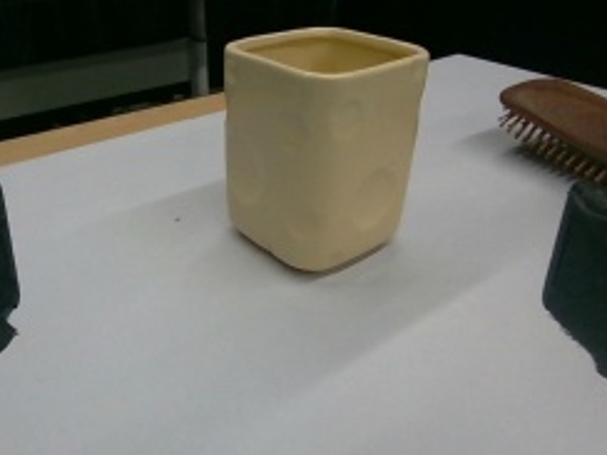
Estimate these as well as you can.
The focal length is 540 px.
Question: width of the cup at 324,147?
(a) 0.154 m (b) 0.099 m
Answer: (b)

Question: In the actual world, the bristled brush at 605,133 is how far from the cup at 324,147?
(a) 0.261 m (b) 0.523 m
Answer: (a)

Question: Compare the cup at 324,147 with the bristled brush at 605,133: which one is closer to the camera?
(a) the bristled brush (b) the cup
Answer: (b)

